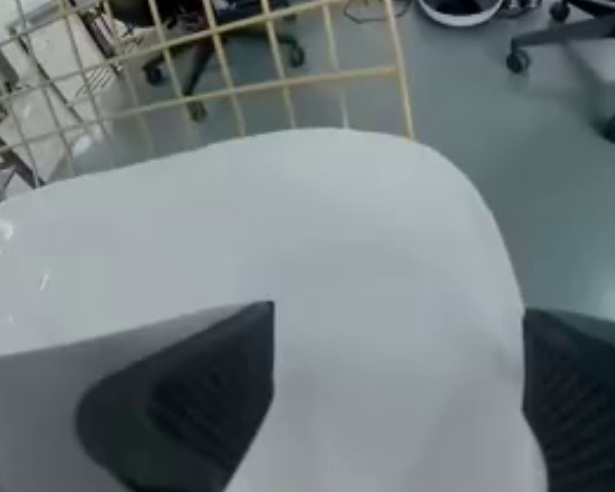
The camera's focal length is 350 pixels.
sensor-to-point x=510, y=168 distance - 0.631 meters
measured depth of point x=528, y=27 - 0.812 meters
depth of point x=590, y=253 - 0.496 meters
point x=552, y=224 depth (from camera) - 0.546 meters
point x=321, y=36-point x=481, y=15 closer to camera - Point x=481, y=15
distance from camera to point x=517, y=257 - 0.549 meters
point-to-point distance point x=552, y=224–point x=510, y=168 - 0.154 meters
